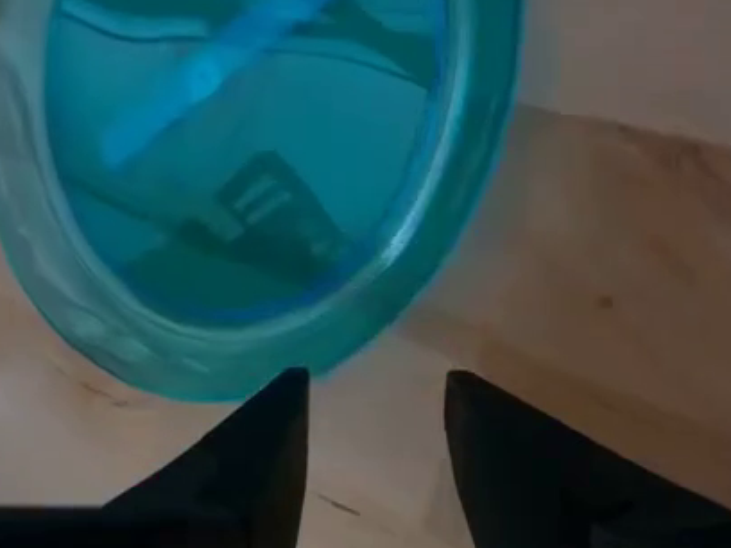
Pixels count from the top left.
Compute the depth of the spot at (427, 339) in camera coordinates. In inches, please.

Around 5.1 in.

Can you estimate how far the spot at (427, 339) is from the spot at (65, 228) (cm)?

About 11.4 cm apart.

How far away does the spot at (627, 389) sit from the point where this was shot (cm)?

Roughly 11.2 cm.

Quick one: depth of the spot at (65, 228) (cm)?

Close to 16.9 cm.

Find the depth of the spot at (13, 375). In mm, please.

Around 193 mm.

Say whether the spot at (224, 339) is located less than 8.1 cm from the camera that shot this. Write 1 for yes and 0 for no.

0

